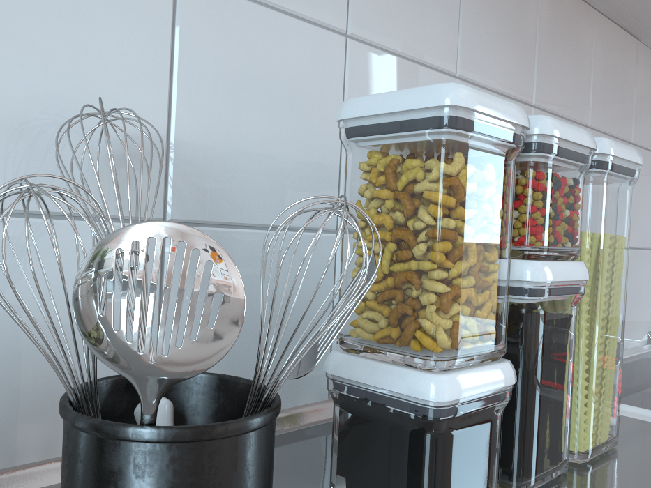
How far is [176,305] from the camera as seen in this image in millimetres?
205

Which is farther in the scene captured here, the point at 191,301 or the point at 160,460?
the point at 160,460

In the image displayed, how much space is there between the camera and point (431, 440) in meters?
0.35

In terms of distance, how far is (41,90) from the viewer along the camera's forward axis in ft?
1.27

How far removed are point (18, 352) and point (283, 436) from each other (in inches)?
9.1

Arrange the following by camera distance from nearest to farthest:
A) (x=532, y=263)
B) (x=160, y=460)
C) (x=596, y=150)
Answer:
(x=160, y=460), (x=532, y=263), (x=596, y=150)

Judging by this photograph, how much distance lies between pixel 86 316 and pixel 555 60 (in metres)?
0.85

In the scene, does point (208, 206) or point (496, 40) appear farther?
point (496, 40)

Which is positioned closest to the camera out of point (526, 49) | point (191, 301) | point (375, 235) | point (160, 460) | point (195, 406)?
point (191, 301)

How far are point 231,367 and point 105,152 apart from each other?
7.9 inches

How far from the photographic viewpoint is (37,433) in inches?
15.5

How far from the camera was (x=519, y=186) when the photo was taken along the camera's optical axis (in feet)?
1.41

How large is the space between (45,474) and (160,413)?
0.16 meters

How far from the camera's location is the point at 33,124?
0.38 meters

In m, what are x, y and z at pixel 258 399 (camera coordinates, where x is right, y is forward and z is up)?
(-0.03, 0.30, -0.08)

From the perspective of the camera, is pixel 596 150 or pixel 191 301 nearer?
pixel 191 301

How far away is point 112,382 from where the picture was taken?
30 centimetres

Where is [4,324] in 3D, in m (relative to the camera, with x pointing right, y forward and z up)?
(-0.20, 0.38, -0.05)

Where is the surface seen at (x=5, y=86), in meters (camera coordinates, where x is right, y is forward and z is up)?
(-0.20, 0.37, 0.10)

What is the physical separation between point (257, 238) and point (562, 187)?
0.78 ft

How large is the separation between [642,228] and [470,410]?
3.17 feet

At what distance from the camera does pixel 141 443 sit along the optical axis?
9.0 inches

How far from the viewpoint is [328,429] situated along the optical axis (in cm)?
55
